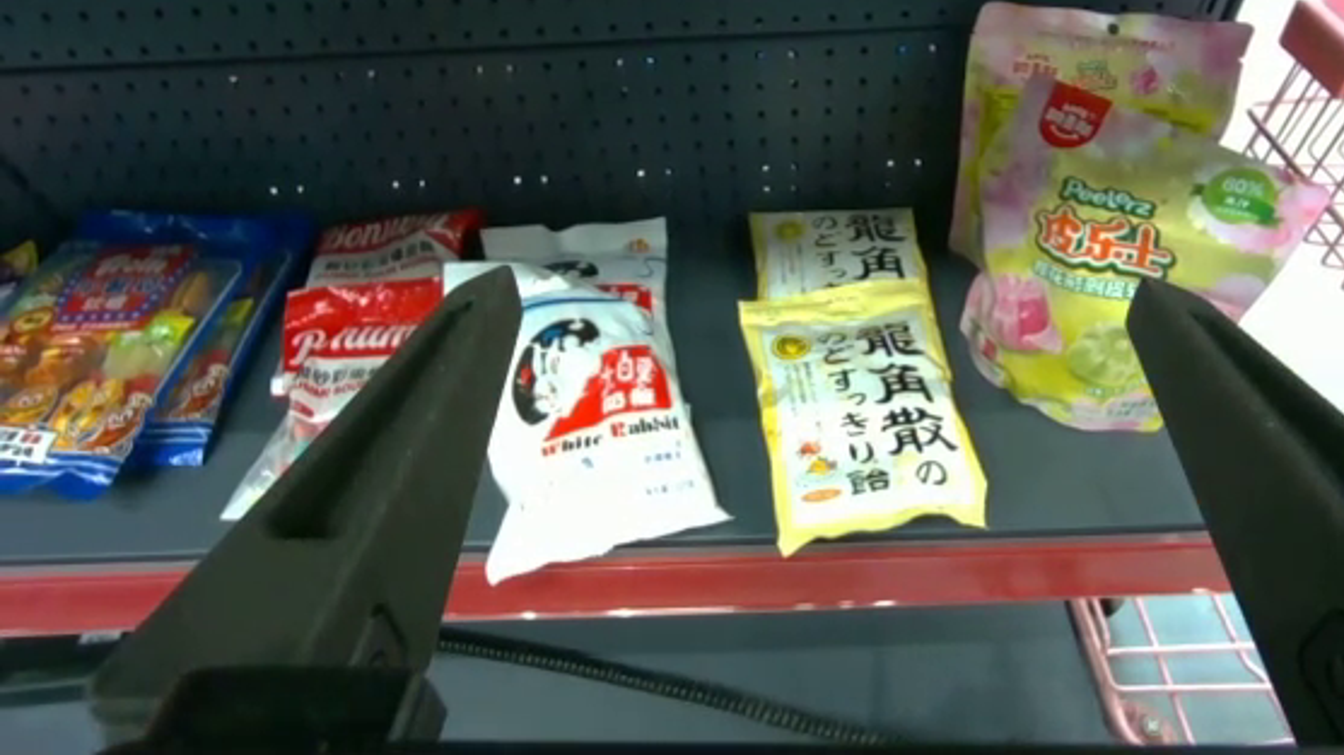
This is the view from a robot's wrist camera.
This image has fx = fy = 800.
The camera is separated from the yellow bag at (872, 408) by 43.4 cm.
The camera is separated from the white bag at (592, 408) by 40.7 cm.
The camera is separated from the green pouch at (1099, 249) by 39.0 cm.
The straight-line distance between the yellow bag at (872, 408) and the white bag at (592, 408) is 14.9 cm.
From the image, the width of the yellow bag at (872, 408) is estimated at 10.4 cm.
